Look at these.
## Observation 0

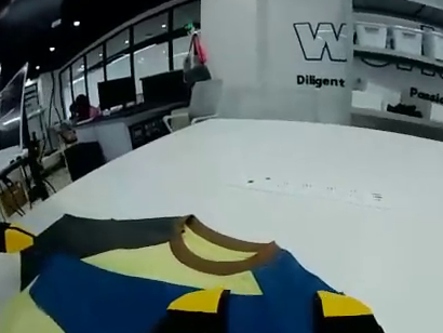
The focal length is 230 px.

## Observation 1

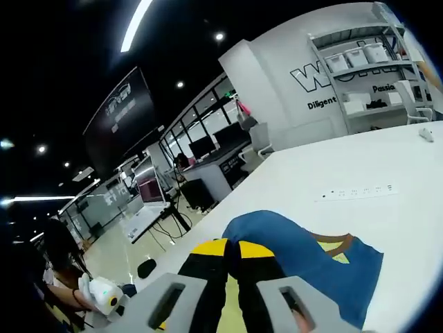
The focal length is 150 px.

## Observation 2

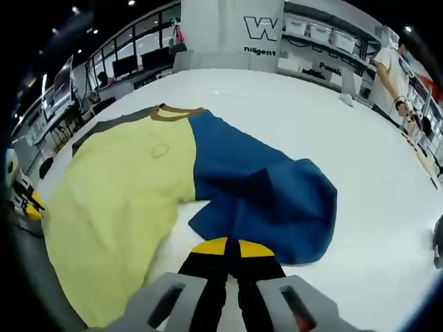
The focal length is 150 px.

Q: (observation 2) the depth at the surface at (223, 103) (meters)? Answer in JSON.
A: {"value_m": 0.33}
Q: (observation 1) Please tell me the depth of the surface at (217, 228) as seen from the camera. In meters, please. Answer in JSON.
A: {"value_m": 0.51}
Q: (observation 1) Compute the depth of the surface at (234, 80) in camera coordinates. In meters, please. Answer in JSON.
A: {"value_m": 2.38}
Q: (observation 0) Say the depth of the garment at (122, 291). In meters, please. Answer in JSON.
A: {"value_m": 0.20}
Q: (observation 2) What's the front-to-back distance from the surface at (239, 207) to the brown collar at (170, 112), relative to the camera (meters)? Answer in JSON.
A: {"value_m": 0.16}
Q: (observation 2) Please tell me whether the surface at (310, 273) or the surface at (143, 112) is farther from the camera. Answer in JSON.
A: {"value": "surface at (143, 112)"}
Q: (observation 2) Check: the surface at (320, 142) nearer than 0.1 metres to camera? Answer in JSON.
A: {"value": false}
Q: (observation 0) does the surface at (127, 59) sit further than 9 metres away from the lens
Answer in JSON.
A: {"value": false}
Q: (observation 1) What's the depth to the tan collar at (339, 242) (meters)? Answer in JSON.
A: {"value_m": 0.22}
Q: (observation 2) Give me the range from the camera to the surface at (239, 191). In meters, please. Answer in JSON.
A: {"value_m": 0.14}
